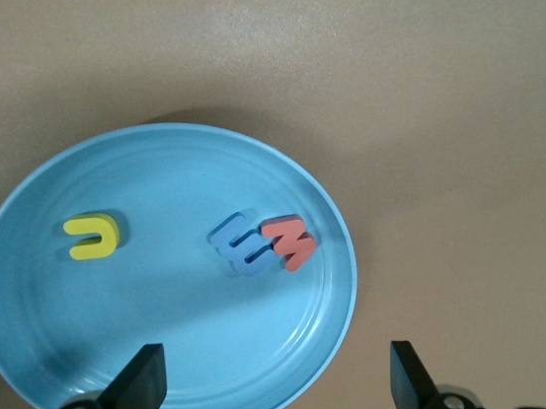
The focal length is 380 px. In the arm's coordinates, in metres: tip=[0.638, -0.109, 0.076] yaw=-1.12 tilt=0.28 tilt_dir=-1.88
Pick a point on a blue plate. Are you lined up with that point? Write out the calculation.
Blue plate: pixel (283, 346)
Spot straight below the gripper: (260, 272)
Gap right in the picture ≈ 0.013 m
Gap up in the picture ≈ -0.058 m
Picture right, in the arm's axes = (cos(yaw), sin(yaw)) = (cos(-1.12), sin(-1.12)) = (0.436, -0.900)
Picture up, in the arm's axes = (-sin(yaw), cos(yaw)) = (0.900, 0.436)
Move = gap right × picture right + gap up × picture up = 0.013 × (0.436, -0.900) + (-0.058) × (0.900, 0.436) = (-0.047, -0.037) m
New position = tip + move = (0.638, -0.109) + (-0.047, -0.037) = (0.591, -0.146) m
Distance to move = √((-0.047)² + (-0.037)²) = 0.060 m
Lined up (within 0.02 m)? 0.060 ≥ 0.02, so no
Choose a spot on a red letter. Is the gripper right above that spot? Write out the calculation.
Red letter: pixel (289, 243)
Spot straight below the gripper: (260, 272)
Gap right in the picture ≈ 0.018 m
Gap up in the picture ≈ 0.018 m
Picture right, in the arm's axes = (cos(yaw), sin(yaw)) = (cos(-1.12), sin(-1.12)) = (0.436, -0.900)
Picture up, in the arm's axes = (-sin(yaw), cos(yaw)) = (0.900, 0.436)
Move = gap right × picture right + gap up × picture up = 0.018 × (0.436, -0.900) + 0.018 × (0.900, 0.436) = (0.024, -0.008) m
New position = tip + move = (0.638, -0.109) + (0.024, -0.008) = (0.662, -0.117) m
Distance to move = √(0.024² + (-0.008)²) = 0.025 m
Lined up (within 0.02 m)? 0.025 ≥ 0.02, so no
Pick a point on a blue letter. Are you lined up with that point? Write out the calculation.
Blue letter: pixel (238, 245)
Spot straight below the gripper: (260, 272)
Gap right in the picture ≈ -0.012 m
Gap up in the picture ≈ 0.019 m
Picture right, in the arm's axes = (cos(yaw), sin(yaw)) = (cos(-1.12), sin(-1.12)) = (0.436, -0.900)
Picture up, in the arm's axes = (-sin(yaw), cos(yaw)) = (0.900, 0.436)
Move = gap right × picture right + gap up × picture up = -0.012 × (0.436, -0.900) + 0.019 × (0.900, 0.436) = (0.012, 0.019) m
New position = tip + move = (0.638, -0.109) + (0.012, 0.019) = (0.650, -0.090) m
Distance to move = √(0.012² + 0.019²) = 0.022 m
Lined up (within 0.02 m)? 0.022 ≥ 0.02, so no
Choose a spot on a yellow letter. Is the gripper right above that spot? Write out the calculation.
Yellow letter: pixel (110, 235)
Spot straight below the gripper: (260, 272)
Gap right in the picture ≈ -0.080 m
Gap up in the picture ≈ 0.033 m
Picture right, in the arm's axes = (cos(yaw), sin(yaw)) = (cos(-1.12), sin(-1.12)) = (0.436, -0.900)
Picture up, in the arm's axes = (-sin(yaw), cos(yaw)) = (0.900, 0.436)
Move = gap right × picture right + gap up × picture up = -0.080 × (0.436, -0.900) + 0.033 × (0.900, 0.436) = (-0.005, 0.086) m
New position = tip + move = (0.638, -0.109) + (-0.005, 0.086) = (0.633, -0.023) m
Distance to move = √((-0.005)² + 0.086²) = 0.086 m
Lined up (within 0.02 m)? 0.086 ≥ 0.02, so no
